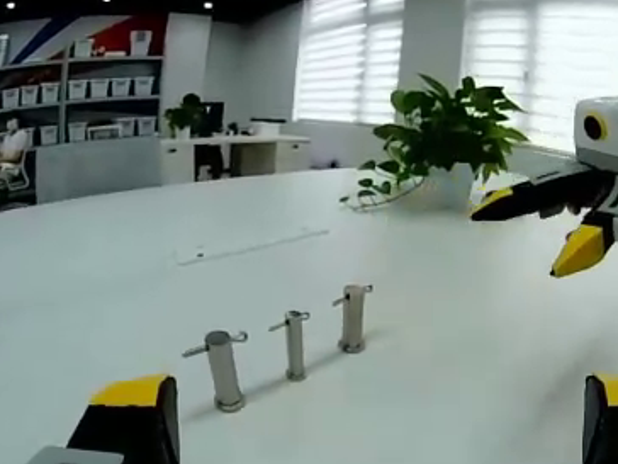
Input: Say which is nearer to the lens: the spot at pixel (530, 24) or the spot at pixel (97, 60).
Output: spot at pixel (530, 24)
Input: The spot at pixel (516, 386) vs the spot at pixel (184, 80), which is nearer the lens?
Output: spot at pixel (516, 386)
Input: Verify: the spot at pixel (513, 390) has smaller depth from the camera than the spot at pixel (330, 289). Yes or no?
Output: yes
